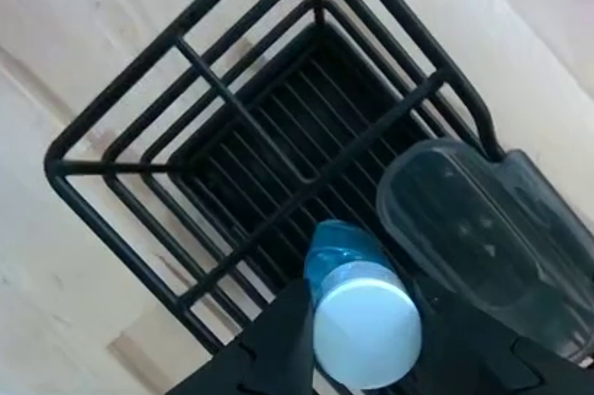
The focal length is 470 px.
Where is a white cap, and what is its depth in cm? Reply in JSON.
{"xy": [367, 320], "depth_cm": 9.5}
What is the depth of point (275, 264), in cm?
20.2
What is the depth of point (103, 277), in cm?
20.1
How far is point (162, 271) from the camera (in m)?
0.202
